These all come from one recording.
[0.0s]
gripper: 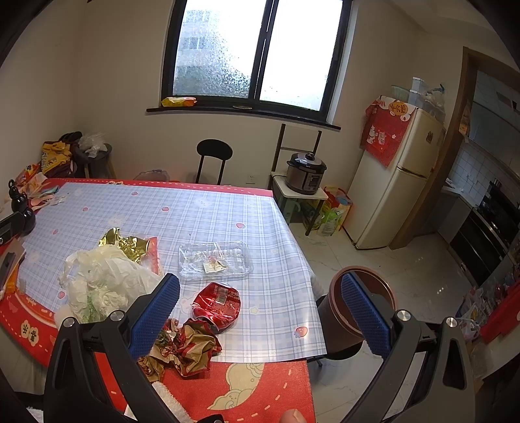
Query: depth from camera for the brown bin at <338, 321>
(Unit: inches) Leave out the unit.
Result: 17.5
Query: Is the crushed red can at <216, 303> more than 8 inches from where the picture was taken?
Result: yes
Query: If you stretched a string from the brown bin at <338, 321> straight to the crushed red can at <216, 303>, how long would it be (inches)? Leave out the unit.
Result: 12.6
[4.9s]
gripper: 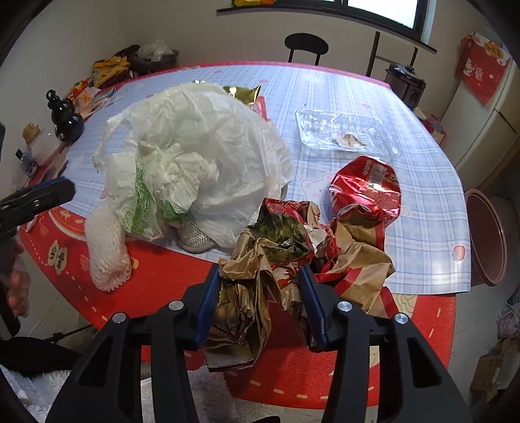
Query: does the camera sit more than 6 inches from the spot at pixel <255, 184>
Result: yes
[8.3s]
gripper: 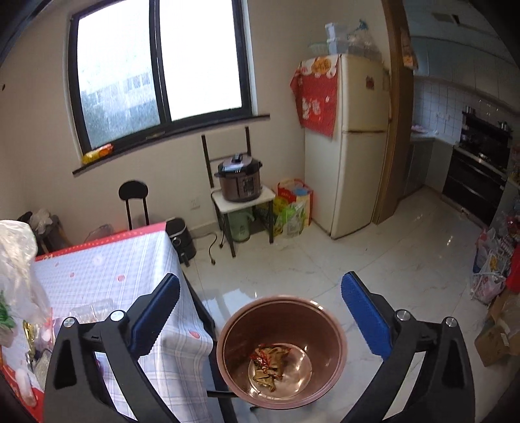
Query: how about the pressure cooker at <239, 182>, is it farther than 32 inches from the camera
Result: yes
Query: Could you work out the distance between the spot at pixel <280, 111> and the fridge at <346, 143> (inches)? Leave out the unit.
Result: 25.1
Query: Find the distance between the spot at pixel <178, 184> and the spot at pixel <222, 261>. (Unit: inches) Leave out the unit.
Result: 26.1
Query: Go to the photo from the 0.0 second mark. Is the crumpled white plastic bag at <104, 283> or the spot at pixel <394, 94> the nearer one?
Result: crumpled white plastic bag at <104, 283>
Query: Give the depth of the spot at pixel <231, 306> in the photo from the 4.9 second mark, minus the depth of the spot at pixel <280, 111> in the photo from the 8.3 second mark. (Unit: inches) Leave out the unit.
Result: -52.3
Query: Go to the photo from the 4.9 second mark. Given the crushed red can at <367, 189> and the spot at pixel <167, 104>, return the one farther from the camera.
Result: crushed red can at <367, 189>
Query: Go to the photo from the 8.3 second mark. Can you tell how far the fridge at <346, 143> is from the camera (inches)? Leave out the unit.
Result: 42.5
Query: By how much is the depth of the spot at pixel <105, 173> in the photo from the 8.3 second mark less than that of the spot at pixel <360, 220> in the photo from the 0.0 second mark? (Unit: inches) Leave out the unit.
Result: 21.4
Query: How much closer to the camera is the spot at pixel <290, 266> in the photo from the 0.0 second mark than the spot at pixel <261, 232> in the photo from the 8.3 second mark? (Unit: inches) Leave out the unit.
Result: 47.1
